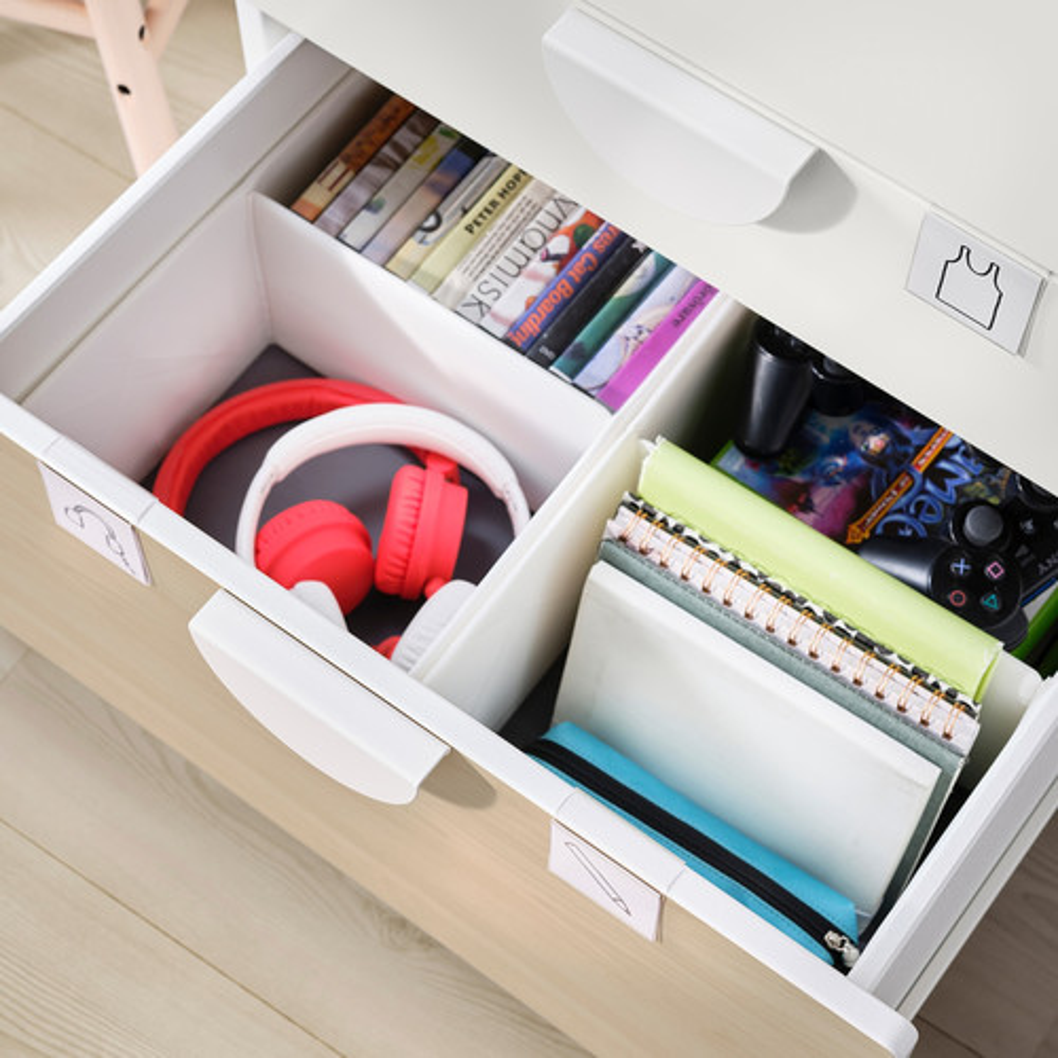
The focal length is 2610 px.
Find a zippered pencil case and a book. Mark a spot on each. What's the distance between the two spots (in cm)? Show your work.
Zippered pencil case: pixel (705, 845), depth ≈ 132.9 cm
Book: pixel (741, 737), depth ≈ 133.4 cm
Difference in the image plane ≈ 5.8 cm
Depth difference = 133.4 - 132.9 = 0.5 cm
Straight-line distance = √(difference in the image plane² + depth difference²) = √(5.8² + 0.5²) = 5.8 cm
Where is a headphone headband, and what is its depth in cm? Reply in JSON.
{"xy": [379, 432], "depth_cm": 142.3}
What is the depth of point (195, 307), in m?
1.413
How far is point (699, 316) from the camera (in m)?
1.340
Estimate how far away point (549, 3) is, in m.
1.121
